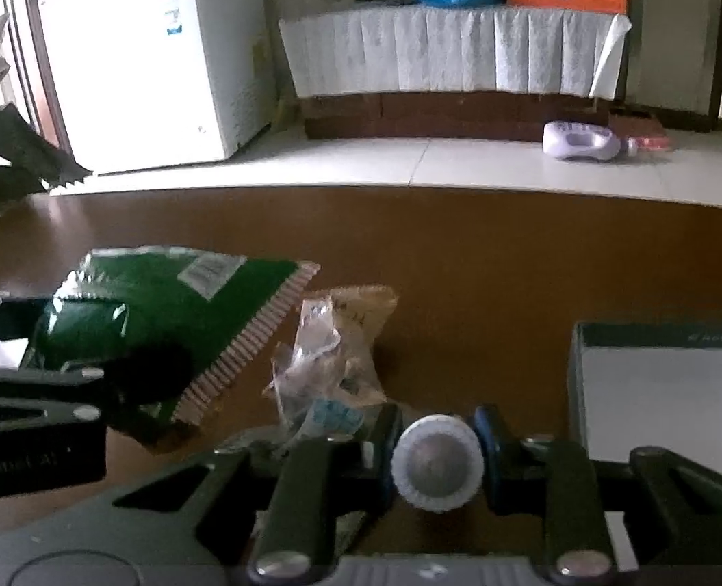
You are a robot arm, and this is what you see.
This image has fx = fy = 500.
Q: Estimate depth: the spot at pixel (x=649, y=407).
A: approximately 22.2 centimeters
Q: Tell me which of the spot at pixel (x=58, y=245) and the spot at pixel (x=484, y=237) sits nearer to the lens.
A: the spot at pixel (x=484, y=237)
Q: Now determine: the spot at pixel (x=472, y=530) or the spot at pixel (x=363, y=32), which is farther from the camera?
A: the spot at pixel (x=363, y=32)
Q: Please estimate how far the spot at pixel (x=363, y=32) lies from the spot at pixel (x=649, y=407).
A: approximately 172.8 centimeters
